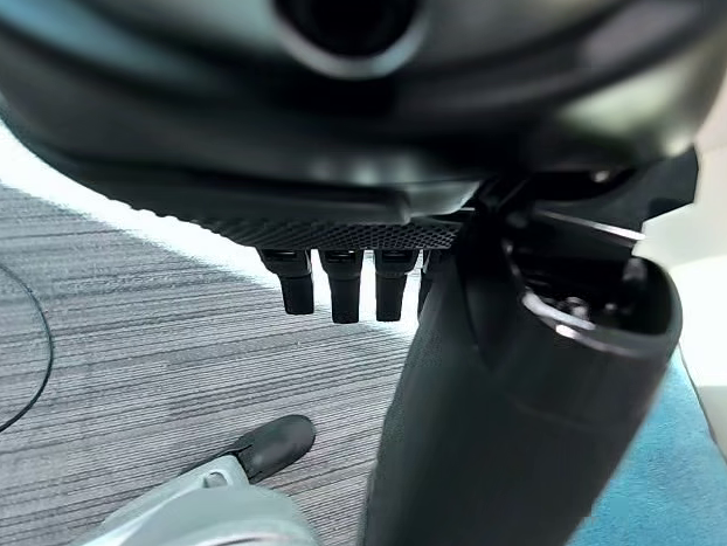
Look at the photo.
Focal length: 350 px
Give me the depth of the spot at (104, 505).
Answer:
Maybe 49.6 cm.
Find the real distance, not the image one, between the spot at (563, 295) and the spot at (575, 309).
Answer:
Just about 0.5 cm.
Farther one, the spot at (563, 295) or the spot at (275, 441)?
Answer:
I think the spot at (275, 441).
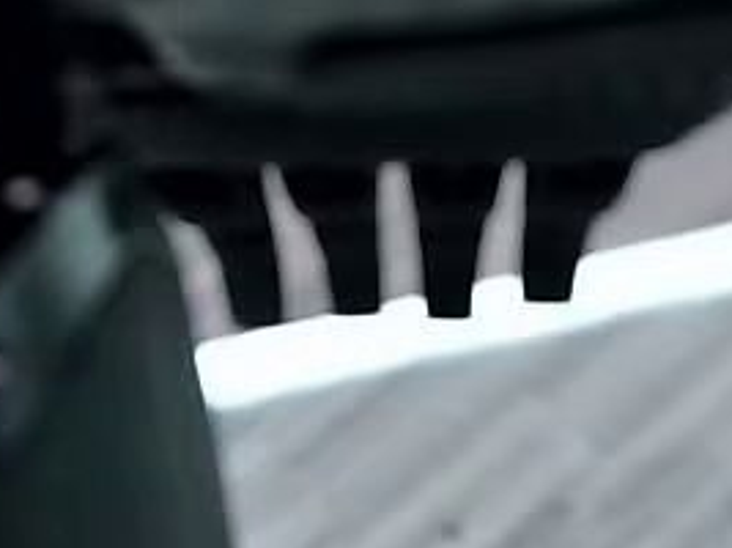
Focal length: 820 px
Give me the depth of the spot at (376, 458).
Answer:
Maybe 66.5 cm.
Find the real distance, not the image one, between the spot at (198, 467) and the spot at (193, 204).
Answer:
Just about 3.3 cm.
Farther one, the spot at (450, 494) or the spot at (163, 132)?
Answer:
I think the spot at (450, 494).
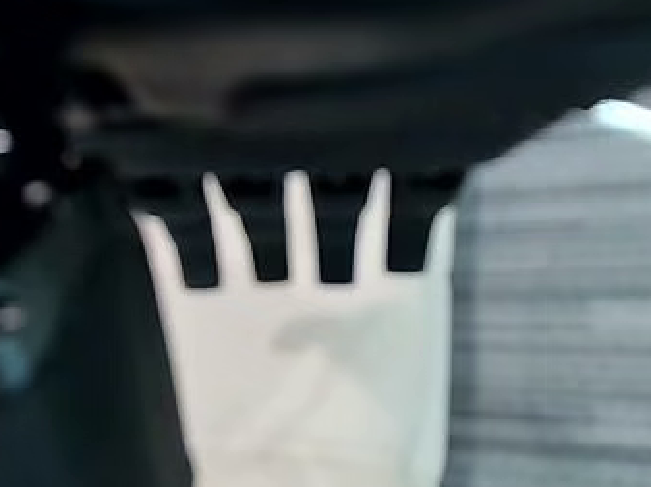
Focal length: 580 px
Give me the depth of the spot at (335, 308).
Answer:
Maybe 27.3 cm.
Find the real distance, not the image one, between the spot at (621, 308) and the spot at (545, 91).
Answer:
Just about 60.7 cm.
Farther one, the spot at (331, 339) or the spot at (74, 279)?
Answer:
I think the spot at (331, 339).
